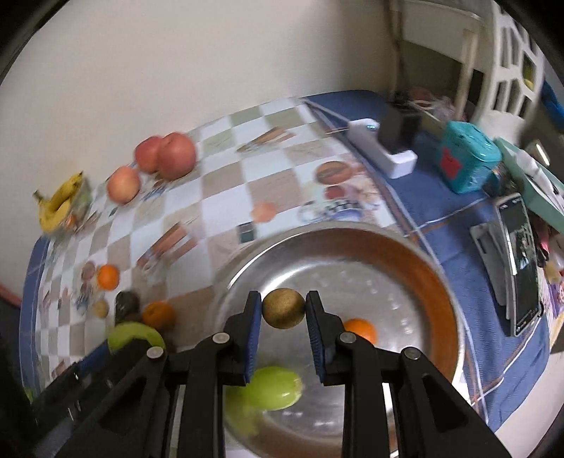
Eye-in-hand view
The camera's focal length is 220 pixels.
So how far away from us is the point at column 96, row 239 in this picture? [centimeters] Format: JSON
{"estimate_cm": 30.5}

How far back is the point at column 211, row 165 relative to the small brown round fruit at column 283, row 308, as seen by the camera? [centimeters] Format: JSON
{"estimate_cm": 21.4}

Camera distance of the point at column 195, row 237? [centimeters] Format: JSON
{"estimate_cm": 26.0}

How far into the scene is the point at column 182, row 278, counting from the camera? [centimeters] Format: JSON
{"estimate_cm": 23.9}

What's the distance to the point at column 254, row 226 from the camera position? [centimeters] Format: JSON
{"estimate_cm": 25.4}

Judging by depth only, is the point at column 214, row 152 nearer to the viewer than the point at column 246, row 359? Format: JSON
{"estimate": false}

